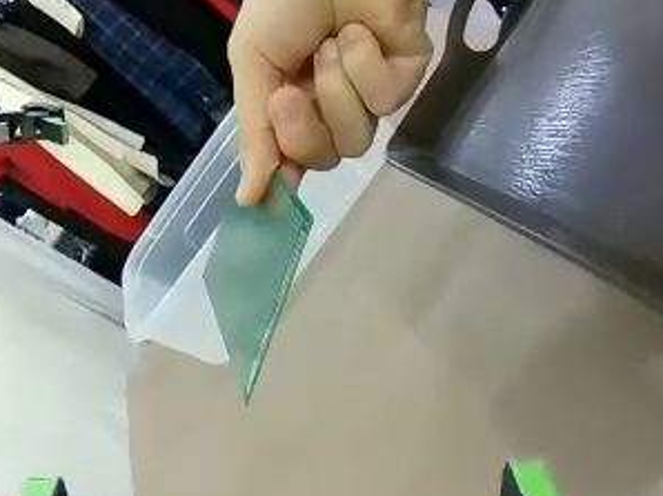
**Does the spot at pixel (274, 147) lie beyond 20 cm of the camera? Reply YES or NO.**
YES.

